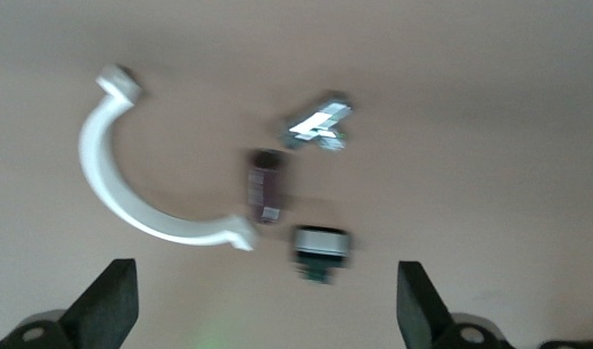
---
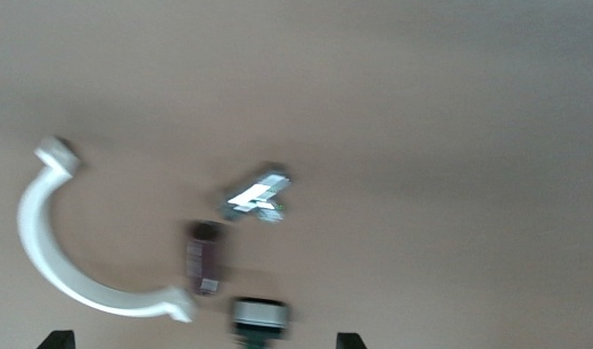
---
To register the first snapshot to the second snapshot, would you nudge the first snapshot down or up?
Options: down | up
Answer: down
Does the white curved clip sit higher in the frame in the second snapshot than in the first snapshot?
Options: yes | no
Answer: no
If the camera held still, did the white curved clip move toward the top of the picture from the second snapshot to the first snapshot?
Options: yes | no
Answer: yes
